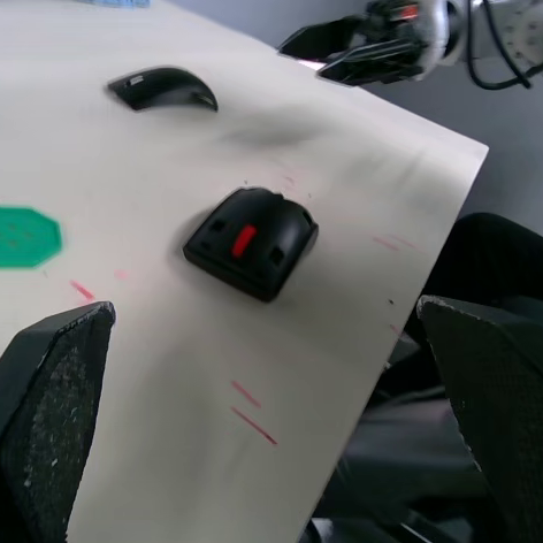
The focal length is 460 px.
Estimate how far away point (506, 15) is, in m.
0.388
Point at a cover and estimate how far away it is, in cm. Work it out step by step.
Pixel: (163, 89)
Edges: (107, 89), (209, 89)
Span in the image = 209 - 107 = 102 px
Physical span ≈ 10.0 cm
Distance from the camera = focal length * physical span / span in the image = 460 * 10.0 / 102 = 45.1 cm
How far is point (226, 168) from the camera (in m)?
0.359
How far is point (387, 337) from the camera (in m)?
0.251
